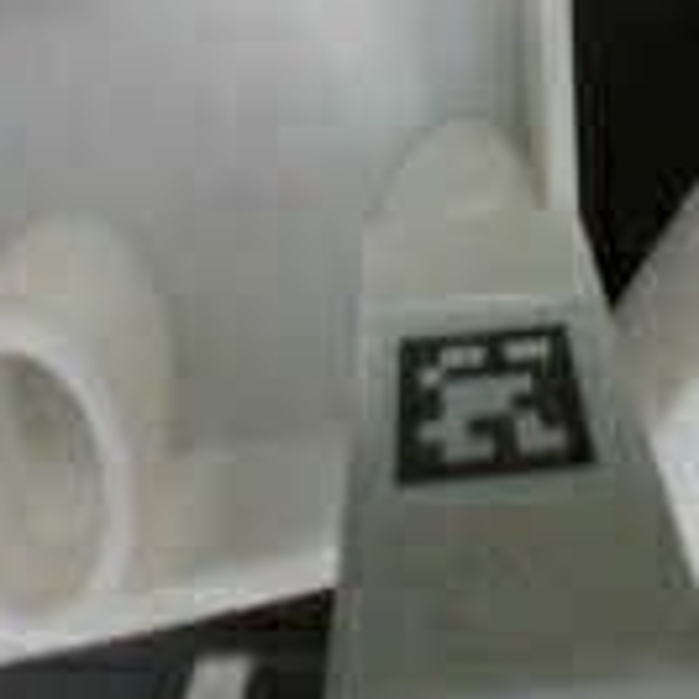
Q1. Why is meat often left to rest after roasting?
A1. Resting lets the juices settle back through the meat, so less runs out when it is cut.

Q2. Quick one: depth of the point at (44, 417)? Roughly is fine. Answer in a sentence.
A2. Along the camera's viewing axis, the point at (44, 417) is 0.16 m out.

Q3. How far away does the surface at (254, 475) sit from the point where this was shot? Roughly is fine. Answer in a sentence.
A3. From the viewpoint of this photo, the surface at (254, 475) is 0.16 m away.

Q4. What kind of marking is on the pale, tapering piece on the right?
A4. It has a square black-and-white pattern that looks like a fiducial marker.

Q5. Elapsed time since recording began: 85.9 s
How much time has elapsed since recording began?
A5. 85.9 seconds have elapsed since recording began.

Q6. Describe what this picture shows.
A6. A blurry close-up shows a pale block-like piece with a black-and-white square tag, next to a white surface with rounded parts, one of them a hollow ring shape at the left.

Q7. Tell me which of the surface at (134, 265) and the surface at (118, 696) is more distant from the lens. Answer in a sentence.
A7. When the surface at (134, 265) and the surface at (118, 696) are compared by camera distance, the farther is the surface at (118, 696).

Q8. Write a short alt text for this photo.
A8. Blurry close-up of a tagged pale piece in front of a white object with rounded fittings.

